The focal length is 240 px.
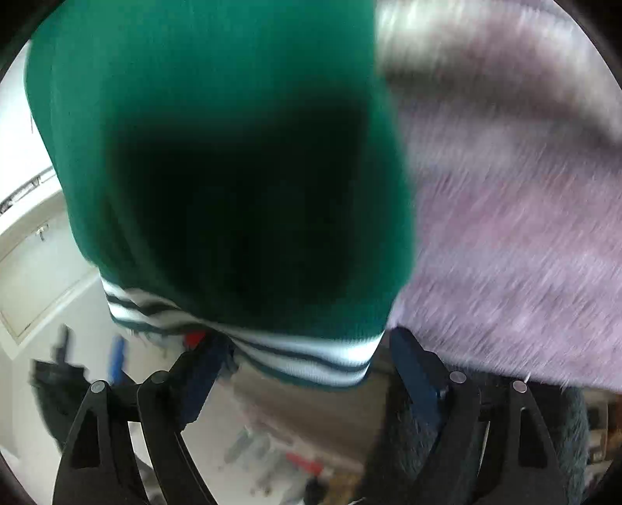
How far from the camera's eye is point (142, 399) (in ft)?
0.196

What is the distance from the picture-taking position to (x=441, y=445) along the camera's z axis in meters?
0.048

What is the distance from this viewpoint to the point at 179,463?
0.042 m

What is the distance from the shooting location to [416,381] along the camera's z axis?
8.6 cm

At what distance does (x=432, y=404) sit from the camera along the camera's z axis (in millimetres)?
70

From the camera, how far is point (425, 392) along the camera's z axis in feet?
0.254

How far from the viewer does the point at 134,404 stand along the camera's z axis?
6.1 centimetres
